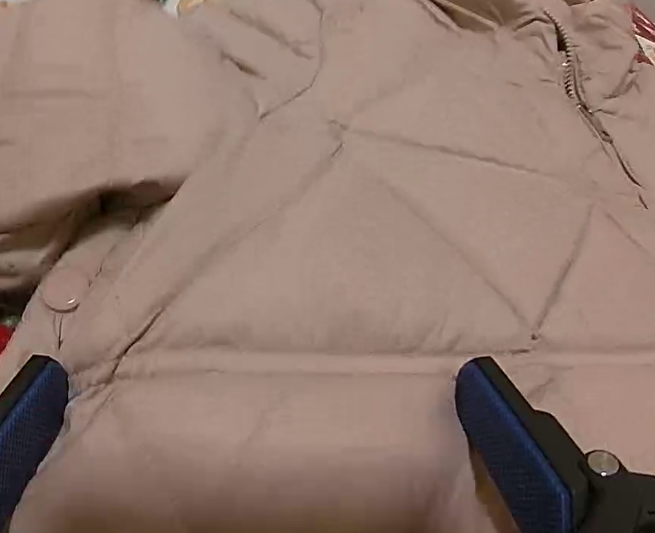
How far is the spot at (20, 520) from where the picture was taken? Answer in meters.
About 0.067 meters
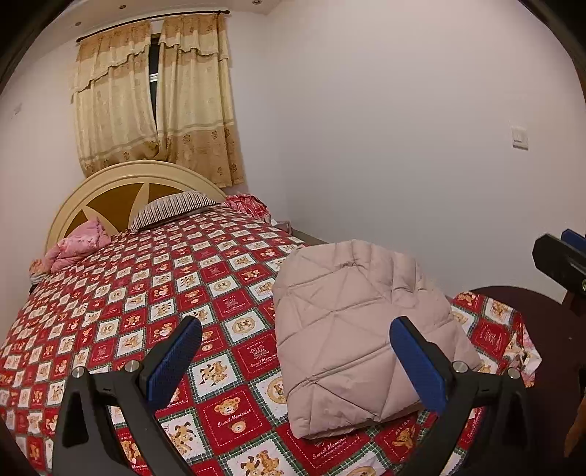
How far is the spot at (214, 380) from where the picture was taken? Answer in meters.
About 0.315 meters
